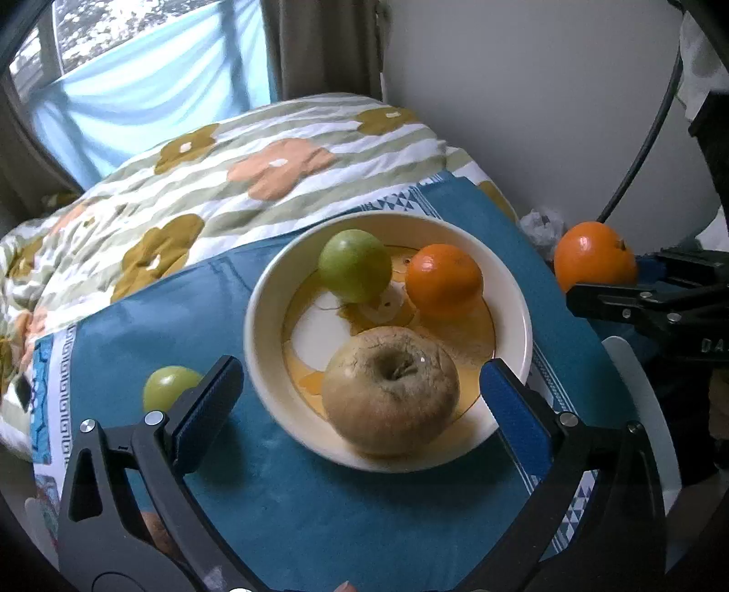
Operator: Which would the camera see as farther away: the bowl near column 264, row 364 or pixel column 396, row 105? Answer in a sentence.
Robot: Comparing the bowl near column 264, row 364 with pixel column 396, row 105, the object at greater depth is pixel column 396, row 105.
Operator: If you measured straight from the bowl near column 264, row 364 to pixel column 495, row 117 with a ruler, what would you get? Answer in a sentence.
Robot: The actual distance between the bowl near column 264, row 364 and pixel column 495, row 117 is close to 88.8cm.
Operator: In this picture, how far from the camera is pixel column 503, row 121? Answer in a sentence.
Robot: The depth of pixel column 503, row 121 is 66.9cm.
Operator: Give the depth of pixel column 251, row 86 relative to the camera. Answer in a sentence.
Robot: The picture puts pixel column 251, row 86 at a depth of 106.7cm.
